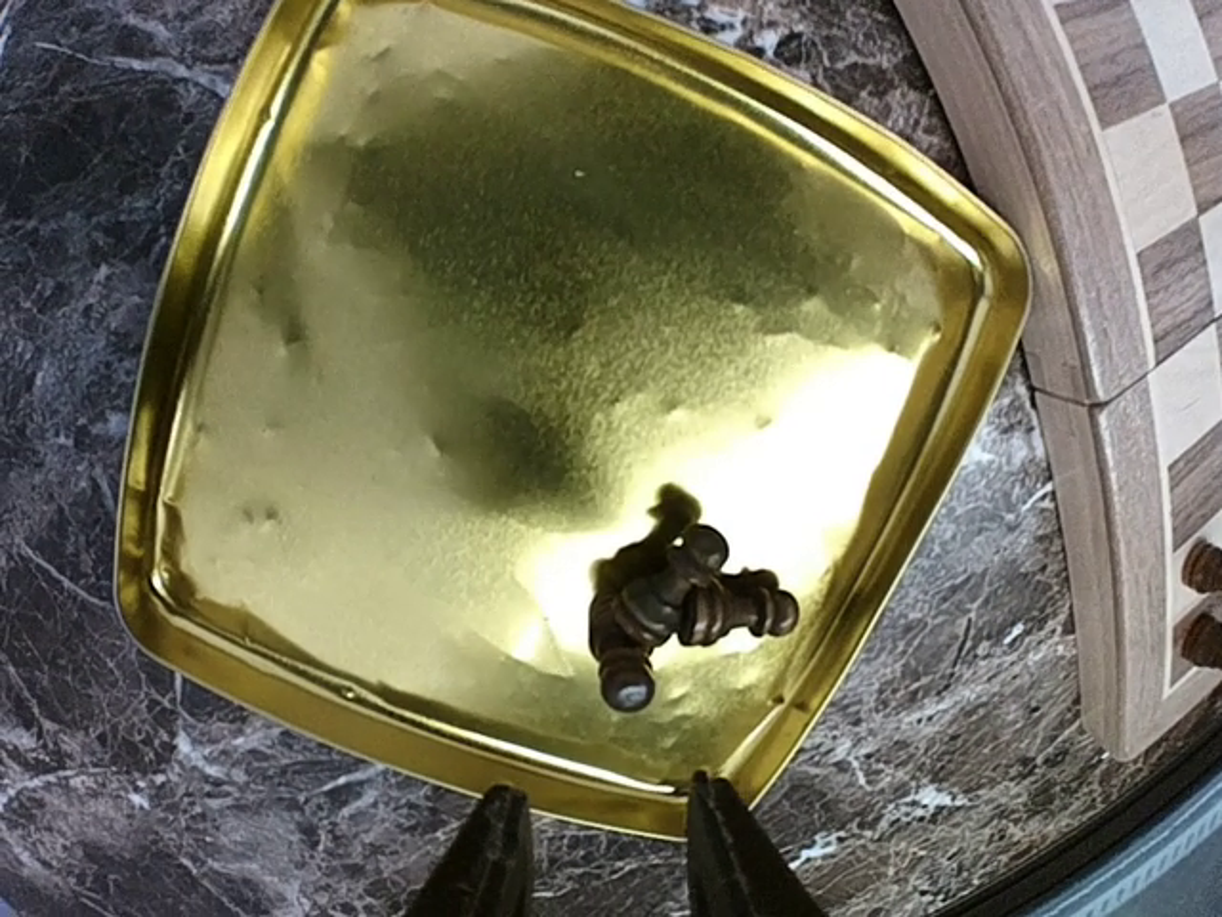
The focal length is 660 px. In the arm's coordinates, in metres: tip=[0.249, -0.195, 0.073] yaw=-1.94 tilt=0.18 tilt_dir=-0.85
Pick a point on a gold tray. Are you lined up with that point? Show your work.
Gold tray: pixel (524, 266)
Going straight down, the gripper lands at: (592, 679)
Gap right in the picture ≈ -0.011 m
Gap up in the picture ≈ 0.081 m
Picture right, in the arm's axes = (cos(yaw), sin(yaw)) = (cos(-1.94), sin(-1.94)) = (-0.361, -0.933)
Picture up, in the arm's axes = (-sin(yaw), cos(yaw)) = (0.933, -0.361)
Move = gap right · picture right + gap up · picture up = -0.011 · (-0.361, -0.933) + 0.081 · (0.933, -0.361) = (0.080, -0.019) m
Target = tip + move = (0.249, -0.195) + (0.080, -0.019) = (0.329, -0.214) m
Distance to move = √(0.080² + (-0.019)²) = 0.082 m
Lined up (within 0.02 m)? 0.082 ≥ 0.02, so no
